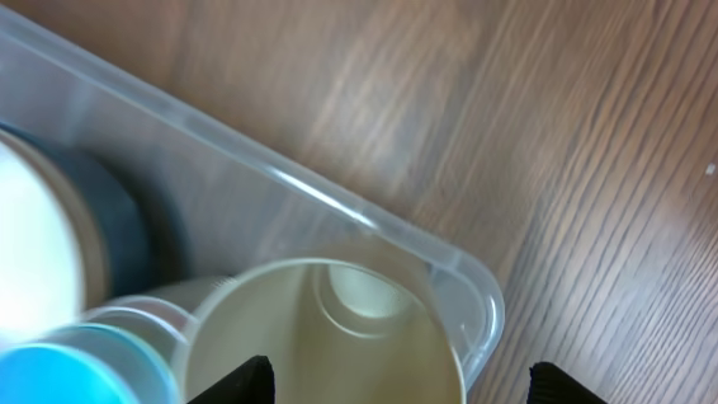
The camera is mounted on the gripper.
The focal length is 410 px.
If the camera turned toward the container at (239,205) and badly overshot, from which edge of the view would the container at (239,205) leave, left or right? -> right
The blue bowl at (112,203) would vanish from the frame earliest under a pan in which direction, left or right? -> right
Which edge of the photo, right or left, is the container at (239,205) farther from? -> right
